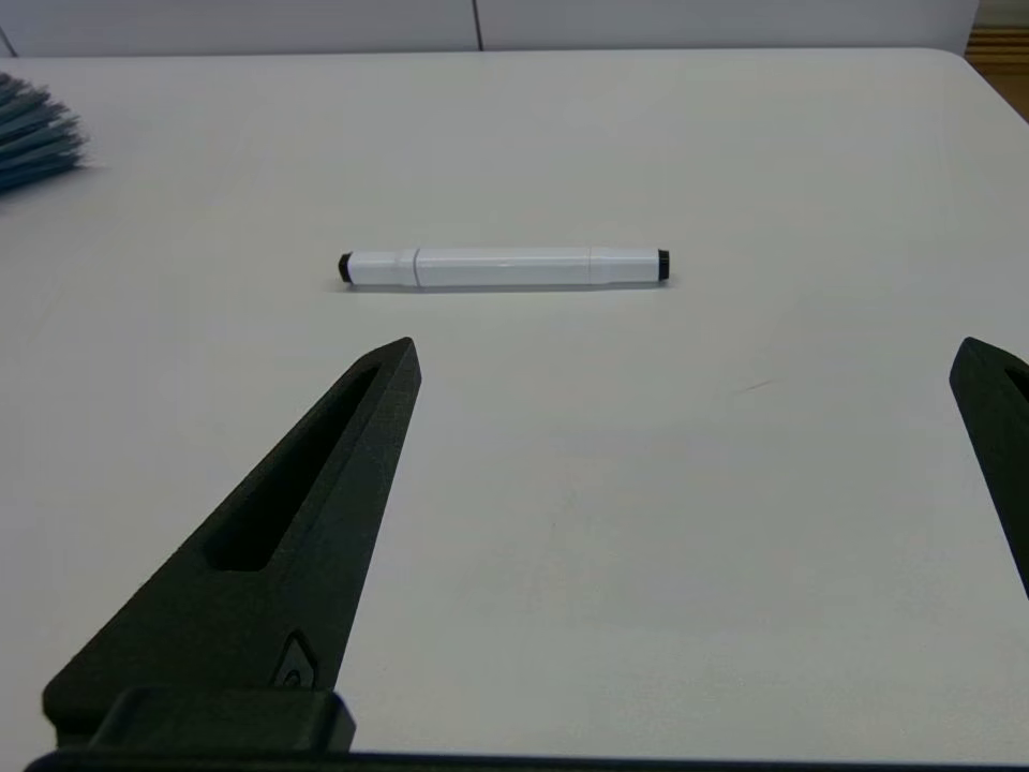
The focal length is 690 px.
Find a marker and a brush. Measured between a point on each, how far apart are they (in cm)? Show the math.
Marker: pixel (581, 266), depth ≈ 33.5 cm
Brush: pixel (4, 132), depth ≈ 41.3 cm
Offset in the image plane ≈ 36.3 cm
Depth offset = 41.3 − 33.5 = 7.8 cm
Straight-line distance = √(offset in the image plane² + depth offset²) = √(36.3² + 7.8²) = 37.1 cm
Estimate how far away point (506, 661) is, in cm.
20.4
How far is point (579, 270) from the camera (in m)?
0.34
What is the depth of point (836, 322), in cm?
31.9
